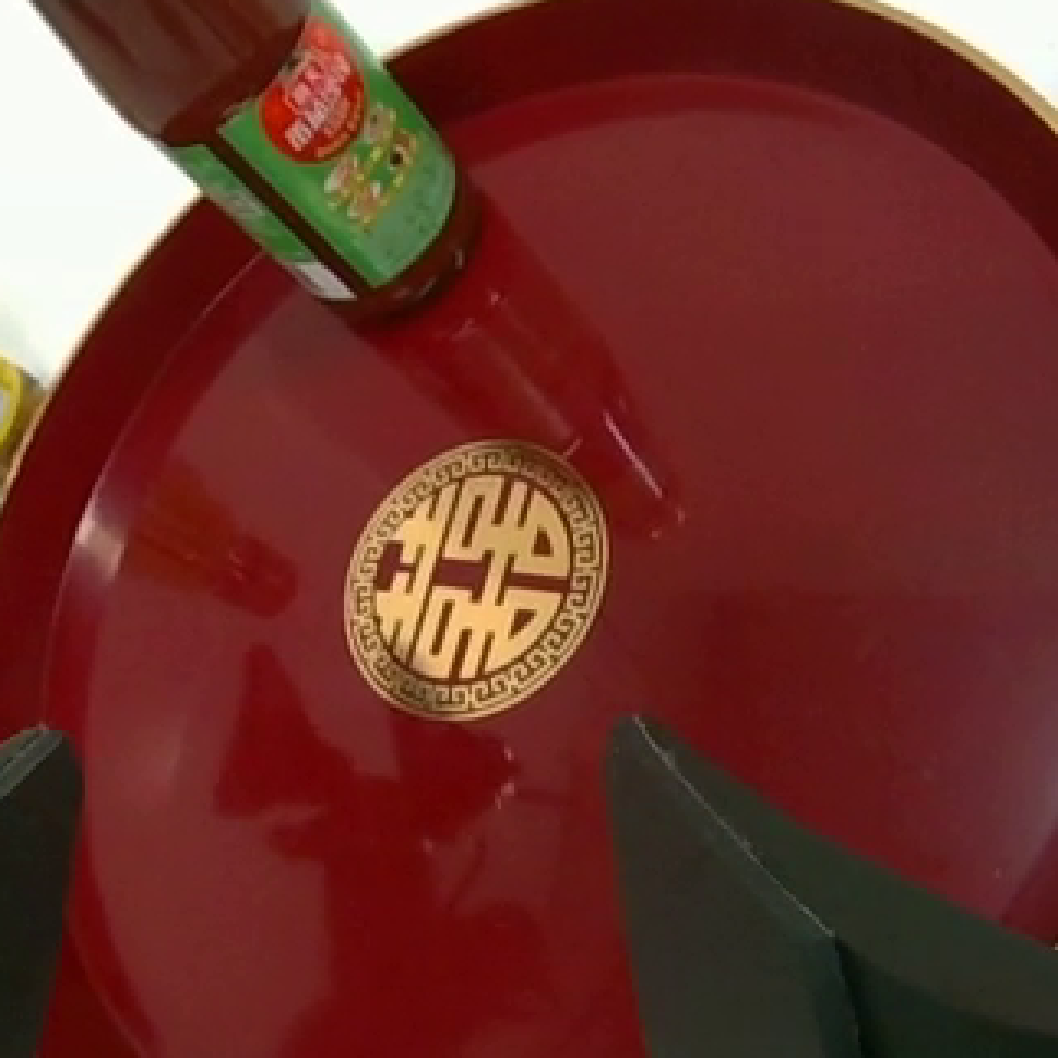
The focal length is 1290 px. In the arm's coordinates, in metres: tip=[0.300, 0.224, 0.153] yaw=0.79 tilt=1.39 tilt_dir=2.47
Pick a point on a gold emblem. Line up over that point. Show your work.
Gold emblem: pixel (483, 558)
Going straight down, the gripper lands at: (725, 949)
Offset right in the image ≈ -0.045 m
Offset up in the image ≈ 0.096 m
Image right, in the arm's axes = (cos(yaw), sin(yaw)) = (cos(0.79), sin(0.79)) = (0.704, 0.710)
Image up, in the arm's axes = (-sin(yaw), cos(yaw)) = (-0.710, 0.704)
Move = offset right * image right + offset up * image up = -0.045 * (0.704, 0.710) + 0.096 * (-0.710, 0.704) = (-0.100, 0.036) m
Goal = tip + move = (0.300, 0.224) + (-0.100, 0.036) = (0.200, 0.260) m
Distance to move = sqrt((-0.100)^2 + 0.036^2) = 0.106 m
Already lined up (within 0.02 m)? 0.106 >= 0.02, so no
